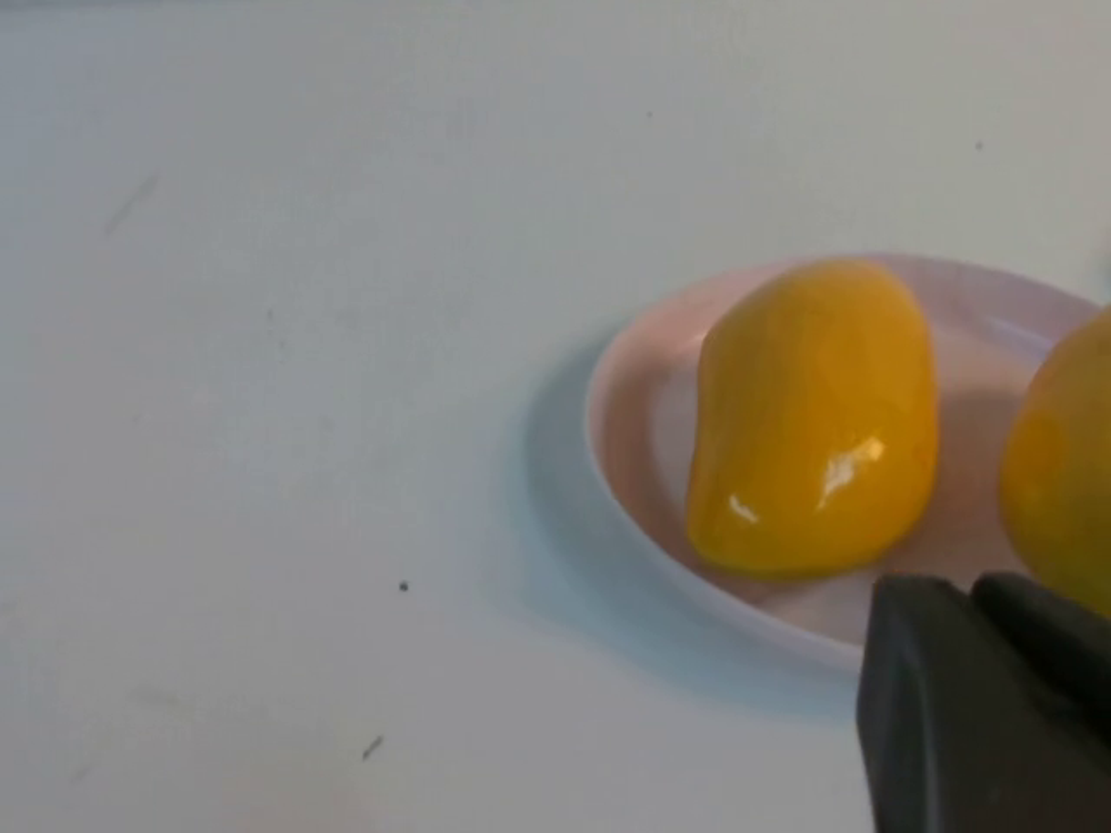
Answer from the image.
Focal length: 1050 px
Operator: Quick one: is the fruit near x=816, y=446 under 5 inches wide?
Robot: Yes
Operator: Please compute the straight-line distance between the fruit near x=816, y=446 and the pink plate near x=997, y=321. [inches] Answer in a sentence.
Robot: Between the fruit near x=816, y=446 and the pink plate near x=997, y=321, the distance is 5.9 inches.
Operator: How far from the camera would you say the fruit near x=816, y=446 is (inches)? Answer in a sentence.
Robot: From where the picture was taken, the fruit near x=816, y=446 is about 9.8 inches away.
